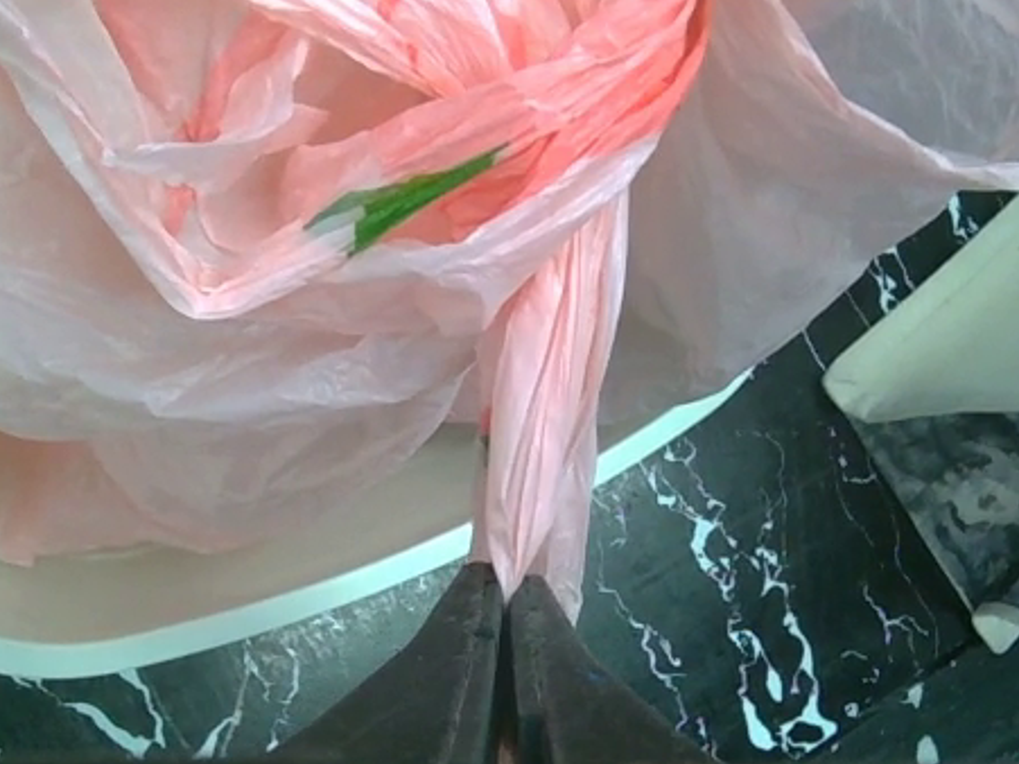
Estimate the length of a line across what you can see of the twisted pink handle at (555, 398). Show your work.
Physical size: about 1.7 cm
Edge pixels: (487, 389), (597, 404)
Size in the image = sqrt((597 - 487)^2 + (404 - 389)^2) = 111 px
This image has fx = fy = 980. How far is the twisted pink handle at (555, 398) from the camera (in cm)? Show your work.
Depth = focal length * physical size / size in the image = 980 * 1.7 / 111 = 15.0 cm
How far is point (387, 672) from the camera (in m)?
0.099
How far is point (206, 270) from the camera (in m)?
0.141
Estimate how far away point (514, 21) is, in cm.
13.3
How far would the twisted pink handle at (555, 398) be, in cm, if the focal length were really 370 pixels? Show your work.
Depth = focal length * physical size / size in the image = 370 * 1.7 / 111 = 5.7 cm
